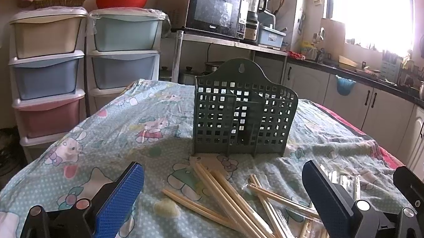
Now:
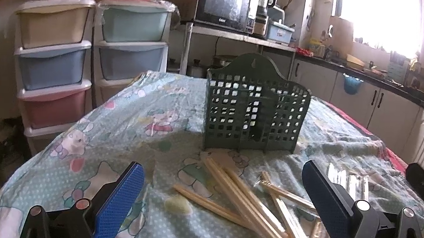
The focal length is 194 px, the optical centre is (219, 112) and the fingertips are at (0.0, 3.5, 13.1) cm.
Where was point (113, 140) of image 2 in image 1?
[105, 148]
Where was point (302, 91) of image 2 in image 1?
[289, 94]
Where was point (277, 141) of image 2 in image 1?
[266, 144]
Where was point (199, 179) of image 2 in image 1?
[188, 184]
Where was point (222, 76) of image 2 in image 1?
[210, 82]
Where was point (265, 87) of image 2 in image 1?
[252, 92]
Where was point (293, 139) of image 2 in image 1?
[282, 142]
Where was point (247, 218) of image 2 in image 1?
[235, 220]
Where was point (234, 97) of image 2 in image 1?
[221, 103]
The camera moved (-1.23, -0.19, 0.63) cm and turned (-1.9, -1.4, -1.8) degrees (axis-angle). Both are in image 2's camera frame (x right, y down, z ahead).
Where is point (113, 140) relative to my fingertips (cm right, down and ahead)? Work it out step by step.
Same point in image 1: (105, 148)
Lens distortion: too large to triangulate
Depth by eye ≈ 28.3 cm
Right of the camera ≈ -17.5 cm
Down from the camera ≈ 4.6 cm
From the fingertips = (right, down, depth) − fingertips = (-17.5, 4.6, 28.3) − (0.0, 3.5, 13.1) = (-17.5, 1.1, 15.2) cm
If I closed now, would that point be between the fingertips? no
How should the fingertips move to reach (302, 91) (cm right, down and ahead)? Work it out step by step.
Same point in image 1: (289, 94)
Lens distortion: small
With the camera's turn undone = (289, 94) rotated by (1.9, 1.4, 1.8) degrees = (295, 90)
Disparity in x = 295 − 302 = -7 px, too small to triangulate
Depth by eye ≈ 32.8 cm
Right of the camera ≈ 15.0 cm
Down from the camera ≈ -3.9 cm
From the fingertips = (right, down, depth) − fingertips = (15.0, -3.9, 32.8) − (0.0, 3.5, 13.1) = (15.0, -7.4, 19.7) cm
If I closed now, would that point be between the fingertips? no
